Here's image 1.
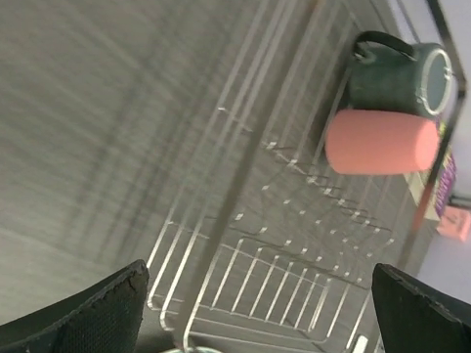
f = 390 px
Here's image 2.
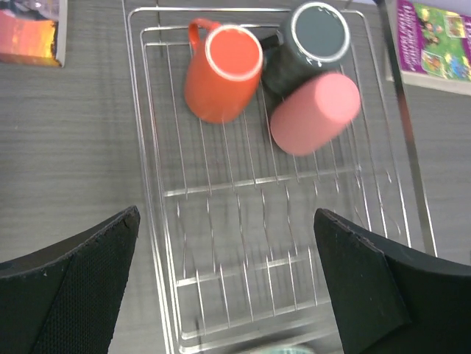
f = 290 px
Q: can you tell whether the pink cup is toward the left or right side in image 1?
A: right
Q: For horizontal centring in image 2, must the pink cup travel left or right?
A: left
